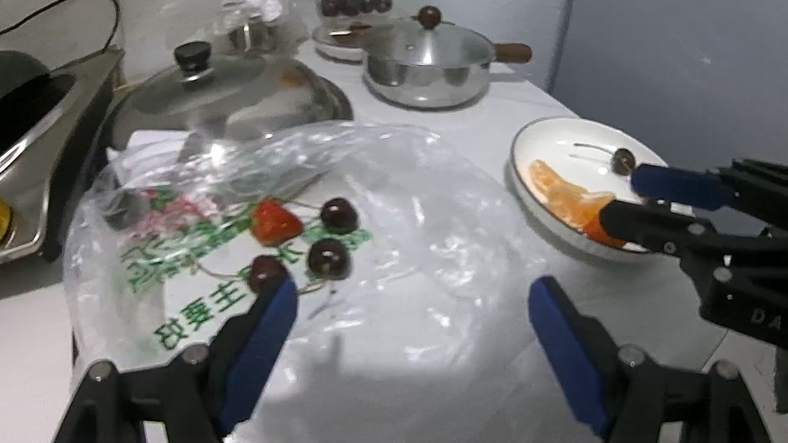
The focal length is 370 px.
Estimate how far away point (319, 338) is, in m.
0.204
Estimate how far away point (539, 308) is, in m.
0.106
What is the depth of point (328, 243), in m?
0.235
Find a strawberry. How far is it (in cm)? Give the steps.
Pixel: (276, 222)
Endpoints: (260, 244), (287, 208)
Size in pixels = sqrt((287 - 260)^2 + (244 - 208)^2) = 45 px
True size ≈ 3.2 cm
Depth = focal length * true size / size in pixels = 370 * 3.2 / 45 = 26.3 cm
